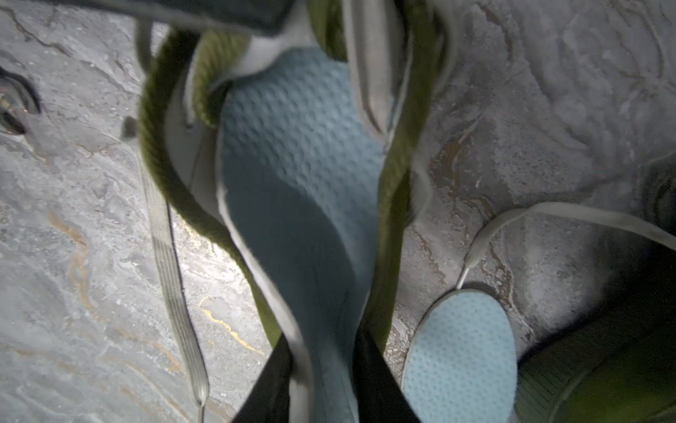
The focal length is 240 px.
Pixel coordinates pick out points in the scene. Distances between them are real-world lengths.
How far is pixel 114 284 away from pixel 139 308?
0.022m

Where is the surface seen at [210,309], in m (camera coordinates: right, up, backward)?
(-0.083, -0.067, -0.167)

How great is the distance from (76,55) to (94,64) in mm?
11

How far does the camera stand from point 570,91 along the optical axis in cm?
15.7

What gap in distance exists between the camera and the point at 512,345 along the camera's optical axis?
0.559ft

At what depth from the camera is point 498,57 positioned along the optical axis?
0.152 meters

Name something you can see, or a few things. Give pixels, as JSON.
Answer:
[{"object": "light blue insole", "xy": [300, 176]}]

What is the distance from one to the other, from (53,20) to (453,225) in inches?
10.90

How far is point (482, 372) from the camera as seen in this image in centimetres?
17.6

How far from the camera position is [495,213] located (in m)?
0.166

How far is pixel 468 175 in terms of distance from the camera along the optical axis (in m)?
0.161

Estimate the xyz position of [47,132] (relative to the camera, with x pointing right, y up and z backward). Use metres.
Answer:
(-0.176, 0.043, -0.148)

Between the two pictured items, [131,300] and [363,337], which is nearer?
[363,337]

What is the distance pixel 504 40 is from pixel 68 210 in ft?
0.987

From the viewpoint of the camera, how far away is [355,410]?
2.95 inches

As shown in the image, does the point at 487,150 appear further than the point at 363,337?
Yes

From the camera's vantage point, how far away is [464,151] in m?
0.159

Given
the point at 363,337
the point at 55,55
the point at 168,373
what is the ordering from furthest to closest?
the point at 168,373, the point at 55,55, the point at 363,337
